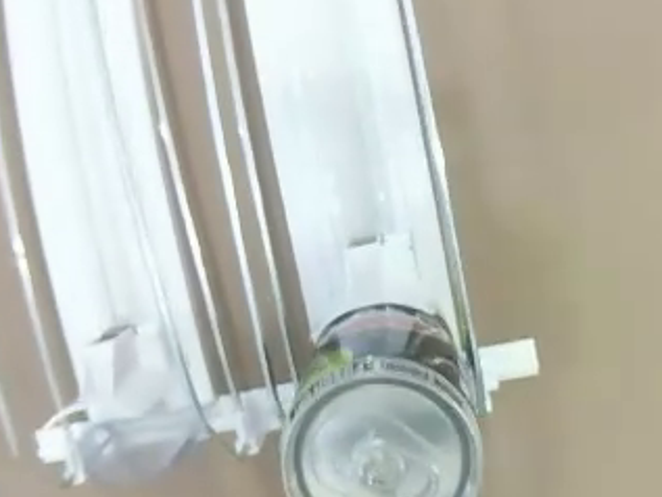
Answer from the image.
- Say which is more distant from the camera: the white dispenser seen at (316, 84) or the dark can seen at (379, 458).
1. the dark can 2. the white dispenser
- 2.
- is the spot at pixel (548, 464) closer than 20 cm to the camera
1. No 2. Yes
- 1.
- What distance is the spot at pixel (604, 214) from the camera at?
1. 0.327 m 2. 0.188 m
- 1.
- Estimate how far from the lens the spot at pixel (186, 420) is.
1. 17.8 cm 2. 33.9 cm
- 2.
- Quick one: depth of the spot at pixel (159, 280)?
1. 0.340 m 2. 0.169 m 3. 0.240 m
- 1.
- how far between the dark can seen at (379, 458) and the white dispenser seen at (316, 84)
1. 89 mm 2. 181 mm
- 2.
